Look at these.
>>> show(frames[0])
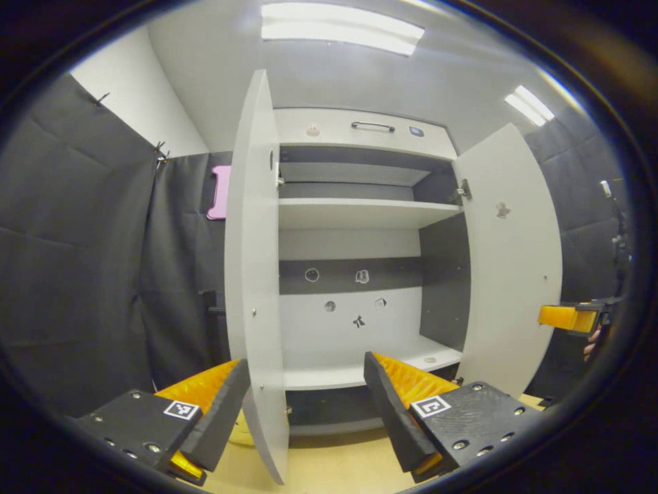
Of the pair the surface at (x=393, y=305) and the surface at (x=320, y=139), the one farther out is the surface at (x=393, y=305).
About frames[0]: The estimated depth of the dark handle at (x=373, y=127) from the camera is 50.3 centimeters.
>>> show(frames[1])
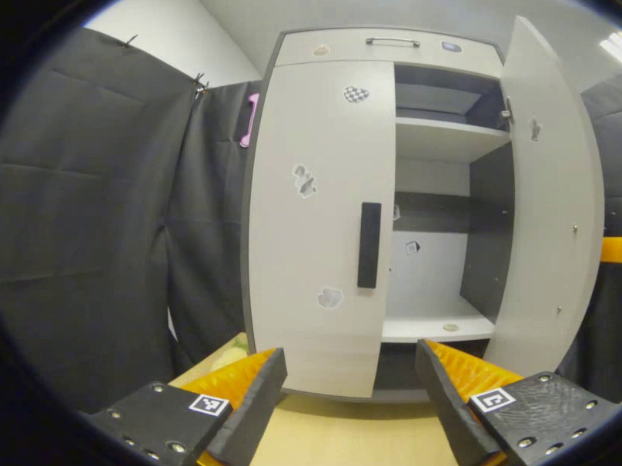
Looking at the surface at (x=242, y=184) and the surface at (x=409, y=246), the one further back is the surface at (x=242, y=184).
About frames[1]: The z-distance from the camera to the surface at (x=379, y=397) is 43.7 centimeters.
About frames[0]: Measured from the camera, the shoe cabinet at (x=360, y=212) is 53.8 centimeters away.
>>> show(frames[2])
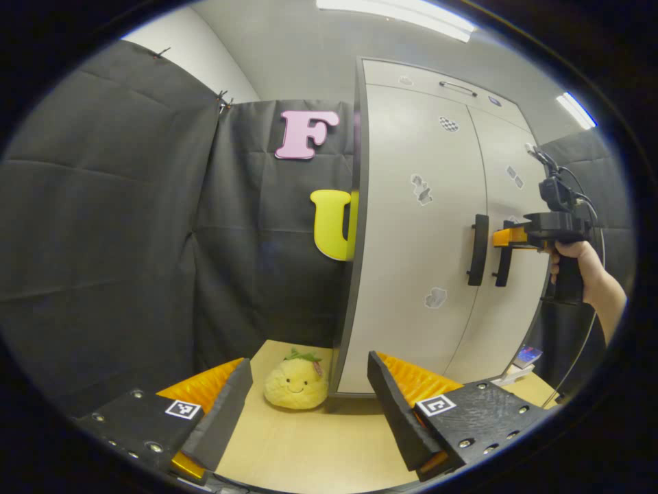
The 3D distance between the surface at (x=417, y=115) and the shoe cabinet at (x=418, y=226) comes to 28.2 centimeters.
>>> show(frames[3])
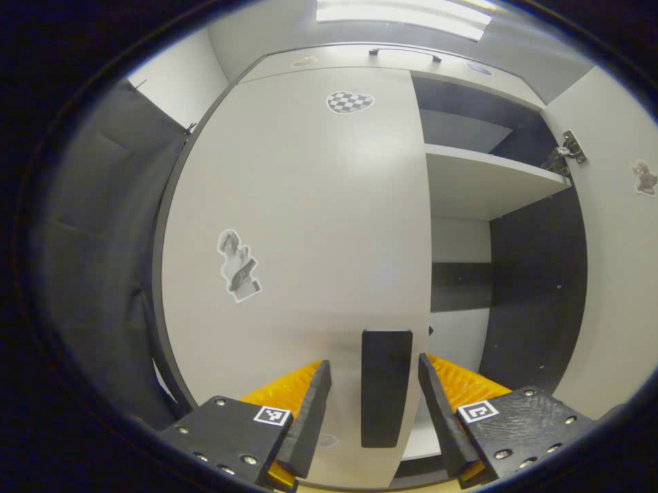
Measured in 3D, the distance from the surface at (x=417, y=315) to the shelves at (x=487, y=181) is 22.9 centimeters.
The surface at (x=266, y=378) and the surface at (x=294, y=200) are 18.2 centimeters apart.
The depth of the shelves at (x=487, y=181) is 22.7 centimeters.
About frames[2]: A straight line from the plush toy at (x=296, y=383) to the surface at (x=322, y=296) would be 46.0 centimeters long.
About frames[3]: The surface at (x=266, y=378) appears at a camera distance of 16.1 centimeters.
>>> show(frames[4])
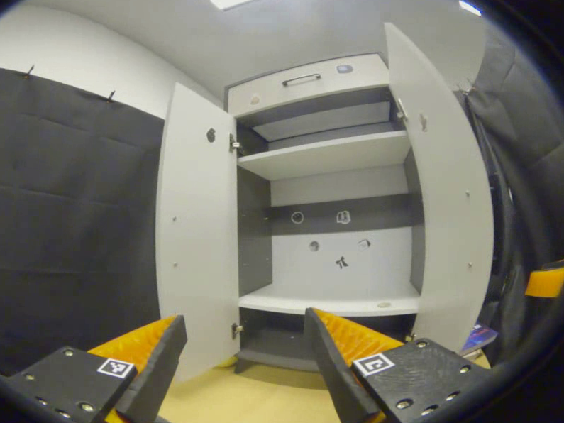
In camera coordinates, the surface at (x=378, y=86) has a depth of 48.0 centimeters.
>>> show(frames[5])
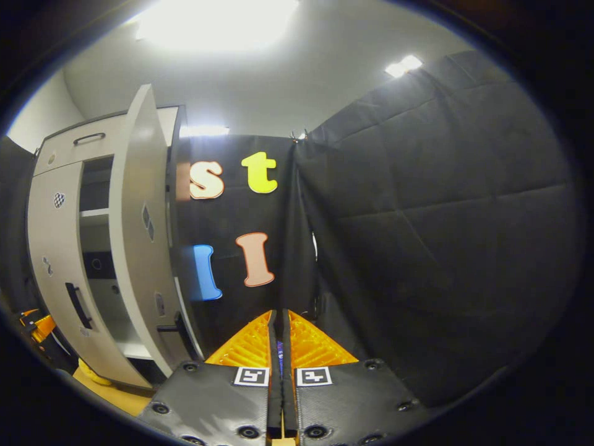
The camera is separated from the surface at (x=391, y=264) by 61.5 centimeters.
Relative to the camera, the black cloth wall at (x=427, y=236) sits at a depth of 50.2 centimeters.
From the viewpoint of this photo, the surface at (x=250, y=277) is 95.4 centimeters away.
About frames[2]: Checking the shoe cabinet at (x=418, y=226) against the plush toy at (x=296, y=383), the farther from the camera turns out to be the plush toy.
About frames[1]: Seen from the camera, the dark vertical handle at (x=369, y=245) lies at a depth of 36.4 centimeters.
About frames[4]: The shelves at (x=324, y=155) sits 60.7 centimeters from the camera.
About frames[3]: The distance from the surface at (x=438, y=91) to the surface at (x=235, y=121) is 29.1 centimeters.
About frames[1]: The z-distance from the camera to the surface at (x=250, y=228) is 45.2 centimeters.
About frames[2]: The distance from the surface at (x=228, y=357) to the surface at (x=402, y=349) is 86.0 centimeters.
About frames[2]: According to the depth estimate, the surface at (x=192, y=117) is 67.8 centimeters from the camera.
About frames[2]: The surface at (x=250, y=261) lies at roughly 88.3 centimeters from the camera.
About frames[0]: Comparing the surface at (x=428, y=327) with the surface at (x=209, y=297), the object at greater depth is the surface at (x=209, y=297).
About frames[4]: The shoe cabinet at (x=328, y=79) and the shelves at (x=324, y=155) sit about 25.3 centimeters from each other.
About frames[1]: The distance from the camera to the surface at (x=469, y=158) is 51.5 centimeters.
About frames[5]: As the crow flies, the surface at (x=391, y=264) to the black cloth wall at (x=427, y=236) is 17.4 centimeters.
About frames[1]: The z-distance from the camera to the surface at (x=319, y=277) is 42.8 centimeters.
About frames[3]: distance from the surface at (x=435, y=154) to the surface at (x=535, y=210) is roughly 24.3 centimeters
